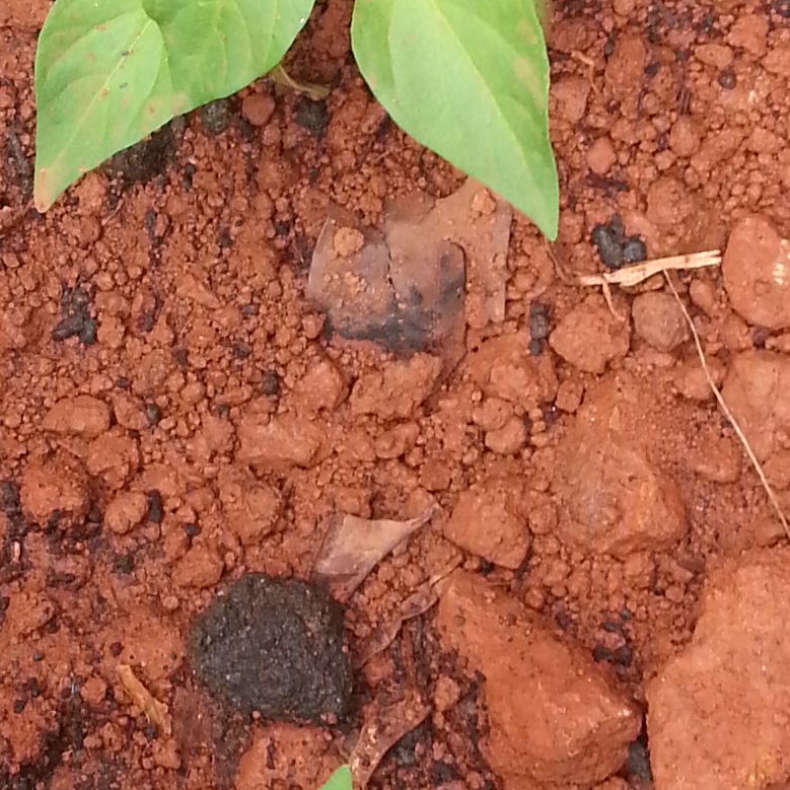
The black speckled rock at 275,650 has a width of 2.3 cm.
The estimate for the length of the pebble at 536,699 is 3.9 cm.
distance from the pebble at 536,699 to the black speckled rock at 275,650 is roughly 4.1 cm
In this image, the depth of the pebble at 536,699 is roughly 32.5 cm.
